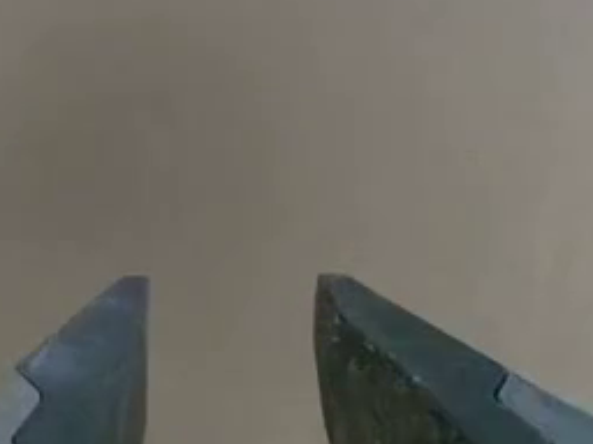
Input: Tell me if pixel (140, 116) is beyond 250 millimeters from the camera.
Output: no
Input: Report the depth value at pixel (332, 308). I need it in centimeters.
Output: 9.5
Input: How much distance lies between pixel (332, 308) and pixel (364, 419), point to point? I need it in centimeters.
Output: 1.4
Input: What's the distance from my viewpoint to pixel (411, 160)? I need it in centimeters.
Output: 18.9
